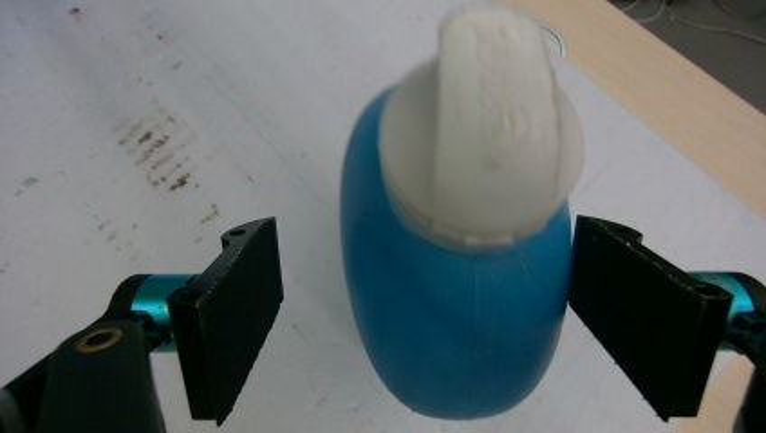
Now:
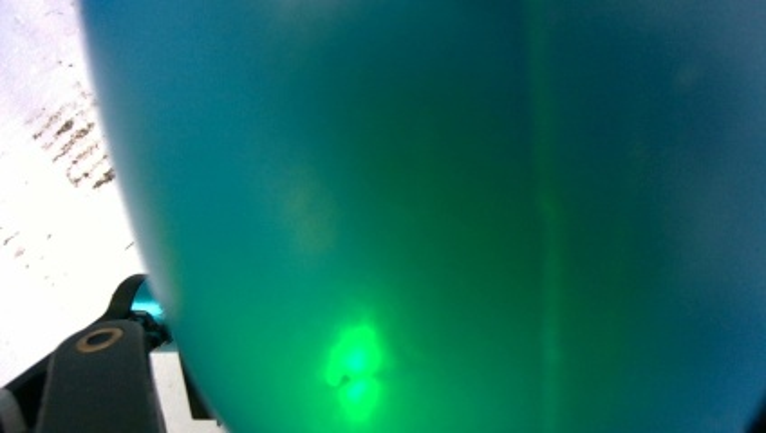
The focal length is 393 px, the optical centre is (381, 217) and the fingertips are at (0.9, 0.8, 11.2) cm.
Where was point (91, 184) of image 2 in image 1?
[167, 187]
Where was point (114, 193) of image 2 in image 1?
[186, 197]
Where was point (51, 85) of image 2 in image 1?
[133, 99]
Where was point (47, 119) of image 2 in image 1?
[131, 129]
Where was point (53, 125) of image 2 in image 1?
[135, 134]
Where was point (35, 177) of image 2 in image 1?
[120, 176]
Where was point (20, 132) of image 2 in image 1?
[108, 137]
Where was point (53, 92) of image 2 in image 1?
[135, 106]
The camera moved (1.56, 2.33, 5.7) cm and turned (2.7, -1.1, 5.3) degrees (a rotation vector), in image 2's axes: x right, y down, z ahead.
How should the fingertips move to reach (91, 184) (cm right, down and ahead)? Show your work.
In image 1: (167, 187)
Lens distortion: small
Without the rotation = (167, 187) rotated by (-2.7, 1.1, -5.3) degrees = (176, 225)
Parallax in x = 176 − 91 = 85 px
Pixels from centre = 176 − 381 = -205 px
Depth = (focal length × move right − pixels from centre × move ahead) ÷ parallax = (393 × 1.56 − (-205) × 5.7) ÷ 85 = (613.08 − (-1168.5)) ÷ 85 = 1781.58 ÷ 85 = 21.0 cm
Right of the camera ≈ -15.7 cm
Down from the camera ≈ -1.8 cm
From the fingertips = (right, down, depth) − fingertips = (-15.7, -1.8, 21.0) − (0.9, 0.8, 11.2) = (-16.6, -2.6, 9.8) cm
Would closing now pinch that exact spot? no
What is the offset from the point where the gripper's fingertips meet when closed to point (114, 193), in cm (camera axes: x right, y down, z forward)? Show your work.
In image 1: (186, 197)
Lens distortion: small
Without the rotation = (186, 197) rotated by (-2.7, 1.1, -5.3) degrees = (195, 233)
Parallax in x = 195 − 114 = 81 px
Pixels from centre = 195 − 381 = -186 px
Depth = (focal length × move right − pixels from centre × move ahead) ÷ parallax = (393 × 1.56 − (-186) × 5.7) ÷ 81 = (613.08 − (-1060.2)) ÷ 81 = 1673.28 ÷ 81 = 20.7 cm
Right of the camera = (x − centre x) × depth ÷ focal length = (114 − 381) × 20.7 ÷ 393 = -14.1 cm
Down from the camera = (y − centre y) × depth ÷ focal length = (193 − 217) × 20.7 ÷ 393 = -1.3 cm
From the fingertips = (right, down, depth) − fingertips = (-14.1, -1.3, 20.7) − (0.9, 0.8, 11.2) = (-15.0, -2.1, 9.5) cm
Would closing now pinch that exact spot? no
